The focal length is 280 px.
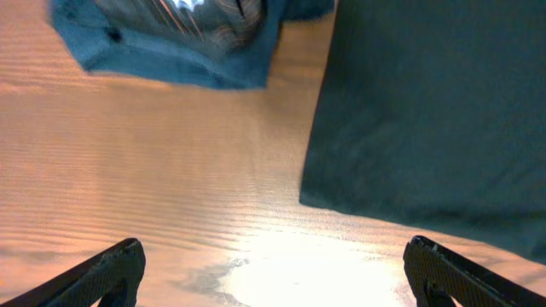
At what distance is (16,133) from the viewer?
0.328 meters

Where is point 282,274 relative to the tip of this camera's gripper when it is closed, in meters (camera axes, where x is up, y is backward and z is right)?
(-0.093, -0.197, 0.009)

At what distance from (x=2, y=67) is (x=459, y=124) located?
0.527m

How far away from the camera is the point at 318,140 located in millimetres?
293

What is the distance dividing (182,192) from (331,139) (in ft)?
0.566

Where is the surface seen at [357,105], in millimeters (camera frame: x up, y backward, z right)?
(51, -290, 86)

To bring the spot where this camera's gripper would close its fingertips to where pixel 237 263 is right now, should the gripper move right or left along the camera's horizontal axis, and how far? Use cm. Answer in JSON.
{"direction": "left", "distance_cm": 4.0}

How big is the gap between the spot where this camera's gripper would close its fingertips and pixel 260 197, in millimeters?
203

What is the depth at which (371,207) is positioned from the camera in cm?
28.5

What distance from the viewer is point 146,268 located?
0.307m

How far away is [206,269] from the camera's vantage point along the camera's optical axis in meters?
0.300

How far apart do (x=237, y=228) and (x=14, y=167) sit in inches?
11.03

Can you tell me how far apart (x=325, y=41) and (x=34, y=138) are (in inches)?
14.03

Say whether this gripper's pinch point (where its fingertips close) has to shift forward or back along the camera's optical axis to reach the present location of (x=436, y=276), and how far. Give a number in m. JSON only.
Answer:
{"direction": "back", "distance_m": 0.019}

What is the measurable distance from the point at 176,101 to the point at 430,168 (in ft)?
0.920

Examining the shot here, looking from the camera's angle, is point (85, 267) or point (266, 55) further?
point (266, 55)

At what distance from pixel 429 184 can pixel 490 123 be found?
86 millimetres

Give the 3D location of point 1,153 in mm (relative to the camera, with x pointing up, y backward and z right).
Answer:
(0, -329, -329)

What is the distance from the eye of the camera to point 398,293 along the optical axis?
280 mm

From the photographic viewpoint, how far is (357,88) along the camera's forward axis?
290mm

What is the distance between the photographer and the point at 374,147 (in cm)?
28.7

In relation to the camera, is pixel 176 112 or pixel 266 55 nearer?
pixel 266 55

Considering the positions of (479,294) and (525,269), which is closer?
(479,294)

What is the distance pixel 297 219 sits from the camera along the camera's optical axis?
11.51 inches

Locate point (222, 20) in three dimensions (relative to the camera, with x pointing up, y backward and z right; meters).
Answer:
(0.118, -0.245, -0.047)
